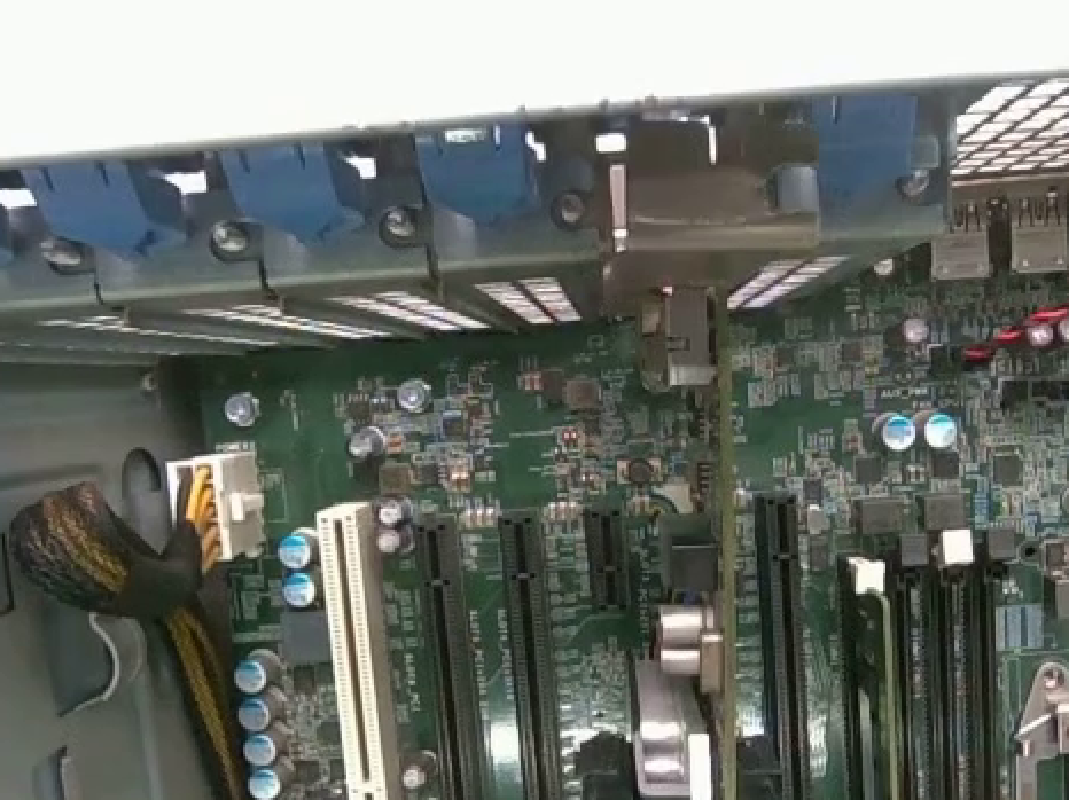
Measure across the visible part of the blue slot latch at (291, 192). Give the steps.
Physical span: about 1.4 cm
Opposite edges: (230, 192), (363, 192)
Span in pixels = 363 - 230 = 133 px
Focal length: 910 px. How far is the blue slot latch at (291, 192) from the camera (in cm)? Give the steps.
Depth = focal length * physical span / span in pixels = 910 * 1.4 / 133 = 9.6 cm
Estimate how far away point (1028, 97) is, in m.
0.127
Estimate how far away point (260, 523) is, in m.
0.216
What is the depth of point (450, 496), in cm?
22.0
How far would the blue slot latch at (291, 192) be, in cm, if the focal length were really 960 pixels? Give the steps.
Depth = focal length * physical span / span in pixels = 960 * 1.4 / 133 = 10.1 cm
